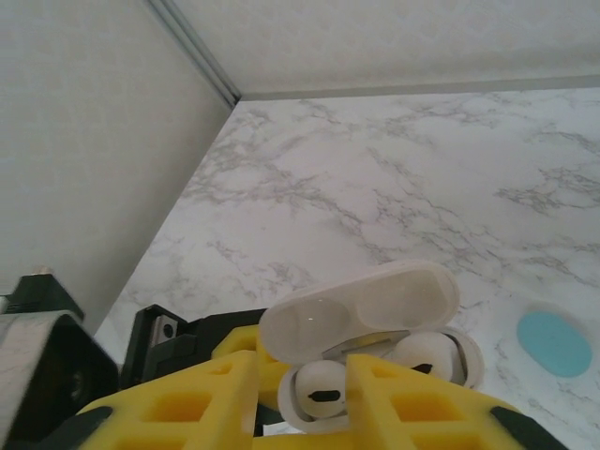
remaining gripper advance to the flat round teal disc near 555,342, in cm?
17.3 cm forward.
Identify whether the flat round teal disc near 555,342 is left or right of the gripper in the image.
Confirmed: right.
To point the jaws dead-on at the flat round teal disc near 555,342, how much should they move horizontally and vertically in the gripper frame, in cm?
It's 22.2 cm right and 16.0 cm down in the gripper's frame.
